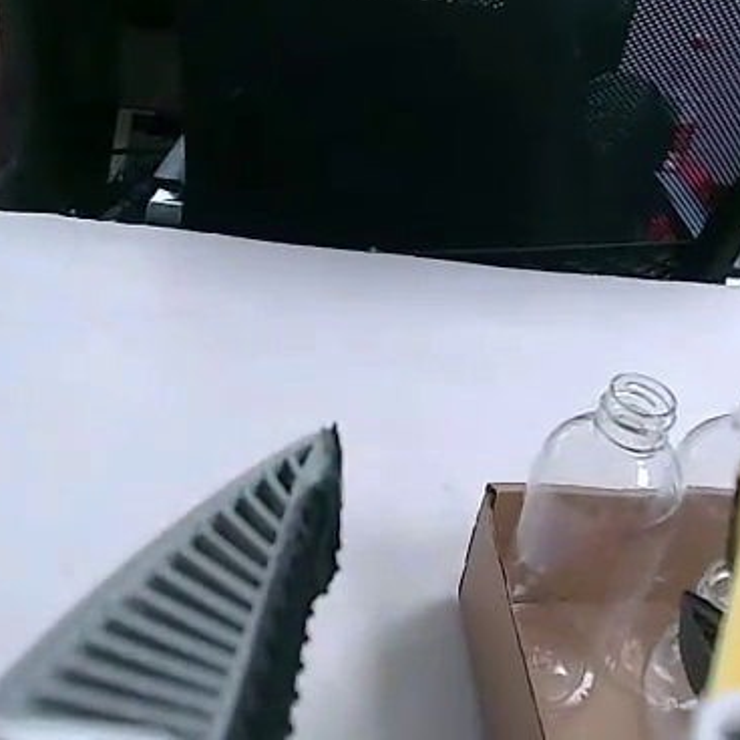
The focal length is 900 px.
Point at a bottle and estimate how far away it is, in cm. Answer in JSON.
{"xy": [606, 487], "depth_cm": 24.2}
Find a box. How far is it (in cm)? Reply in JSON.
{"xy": [499, 658], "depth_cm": 26.3}
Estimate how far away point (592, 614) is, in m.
0.292
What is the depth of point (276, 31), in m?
0.576
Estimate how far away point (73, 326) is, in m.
0.403
